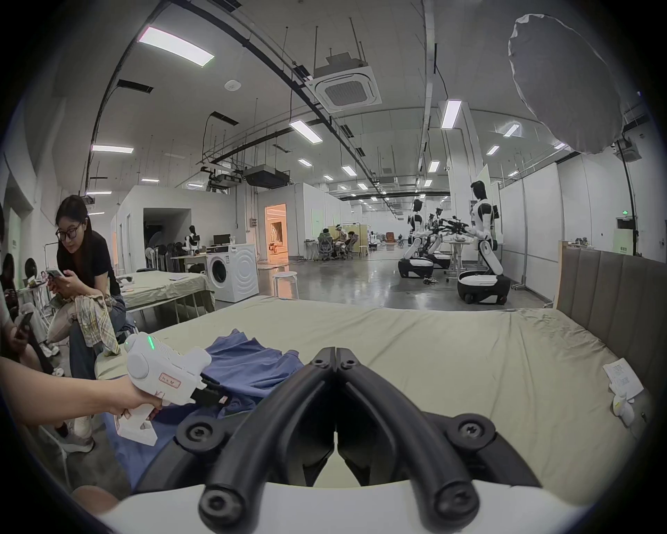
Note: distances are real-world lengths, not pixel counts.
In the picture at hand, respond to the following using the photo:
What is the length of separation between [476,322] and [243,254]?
2902 millimetres

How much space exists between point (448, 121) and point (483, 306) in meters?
4.088

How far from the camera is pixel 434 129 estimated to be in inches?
207.69

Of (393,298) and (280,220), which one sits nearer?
(393,298)

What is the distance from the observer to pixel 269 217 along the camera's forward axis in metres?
8.263

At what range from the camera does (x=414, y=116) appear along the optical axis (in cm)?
528.1

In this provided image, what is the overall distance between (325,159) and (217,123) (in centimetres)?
486.2

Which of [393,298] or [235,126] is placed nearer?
[393,298]

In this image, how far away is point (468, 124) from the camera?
4.243 meters

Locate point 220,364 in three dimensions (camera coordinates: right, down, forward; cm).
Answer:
(-36.4, 31.5, 52.1)

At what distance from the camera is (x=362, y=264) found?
6206mm

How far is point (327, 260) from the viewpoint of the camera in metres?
7.420

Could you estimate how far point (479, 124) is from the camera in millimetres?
4460

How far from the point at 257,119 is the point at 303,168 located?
330.5cm

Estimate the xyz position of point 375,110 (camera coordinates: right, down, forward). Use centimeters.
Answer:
(146.6, -542.9, 536.7)

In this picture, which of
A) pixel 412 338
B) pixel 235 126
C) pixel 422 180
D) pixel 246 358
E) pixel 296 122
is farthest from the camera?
pixel 422 180

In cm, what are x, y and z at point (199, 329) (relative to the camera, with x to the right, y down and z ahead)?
(-63.7, 29.8, 77.5)

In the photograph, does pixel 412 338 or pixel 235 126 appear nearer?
pixel 412 338

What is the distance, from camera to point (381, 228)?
8.081 m

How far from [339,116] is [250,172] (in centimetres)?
387.1

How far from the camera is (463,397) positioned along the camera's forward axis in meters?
0.339

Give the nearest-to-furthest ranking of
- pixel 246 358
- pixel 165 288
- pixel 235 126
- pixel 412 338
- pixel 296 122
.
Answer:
pixel 246 358
pixel 412 338
pixel 165 288
pixel 296 122
pixel 235 126

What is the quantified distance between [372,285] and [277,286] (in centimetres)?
190.5
